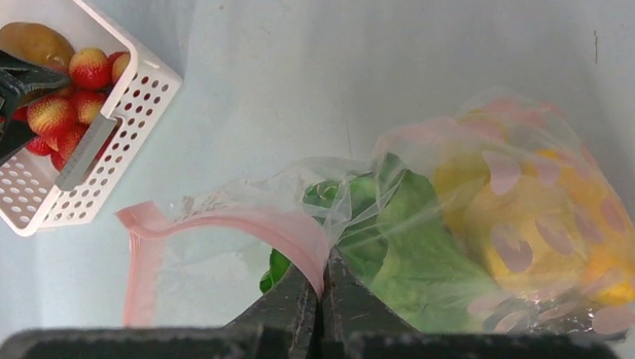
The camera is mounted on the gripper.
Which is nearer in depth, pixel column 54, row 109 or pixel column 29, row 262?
Pixel column 54, row 109.
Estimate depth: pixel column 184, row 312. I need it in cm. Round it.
44cm.
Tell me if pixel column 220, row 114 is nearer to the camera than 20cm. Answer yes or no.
No.
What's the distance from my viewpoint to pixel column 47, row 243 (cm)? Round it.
51cm.
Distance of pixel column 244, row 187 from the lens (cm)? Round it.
42cm.
